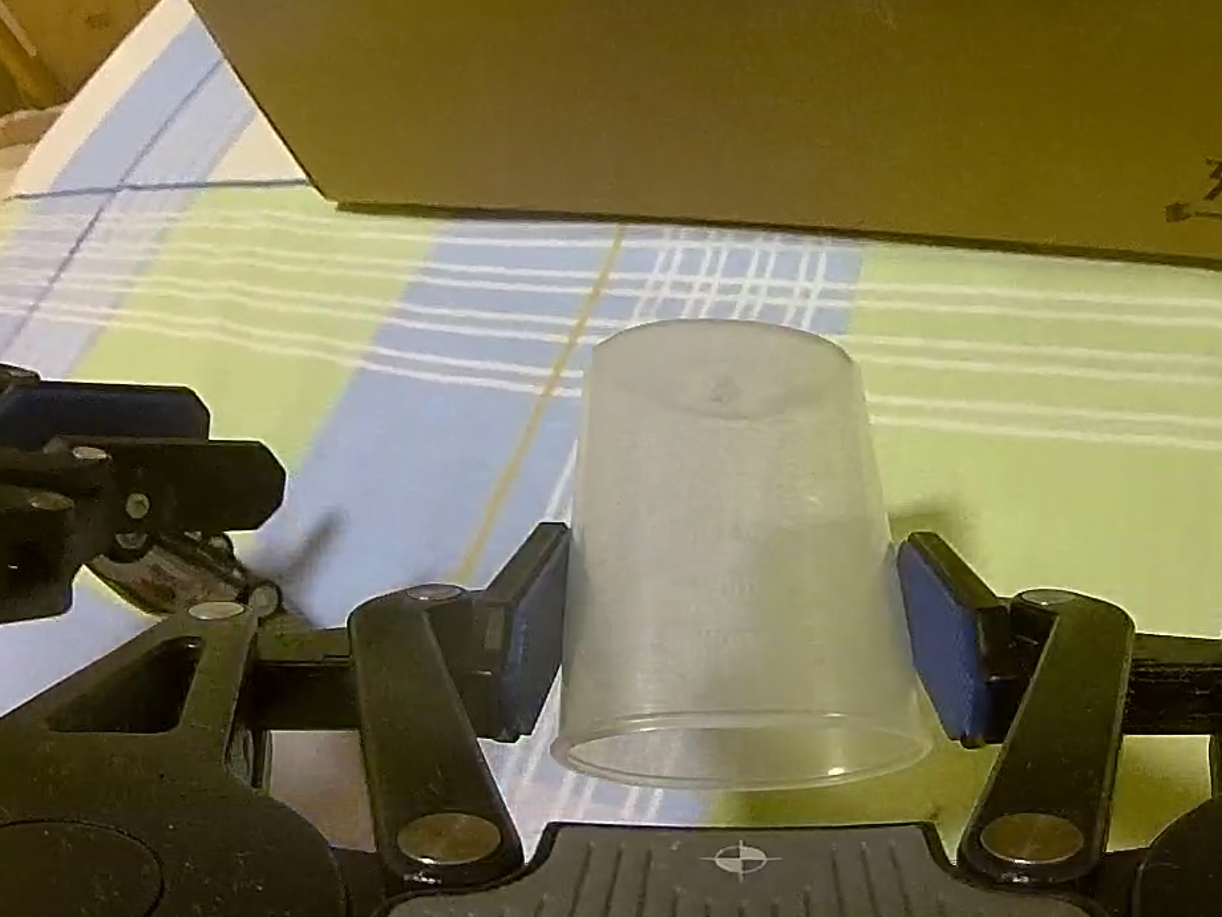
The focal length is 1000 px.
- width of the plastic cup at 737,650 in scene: 43mm.
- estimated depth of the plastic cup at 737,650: 115mm.
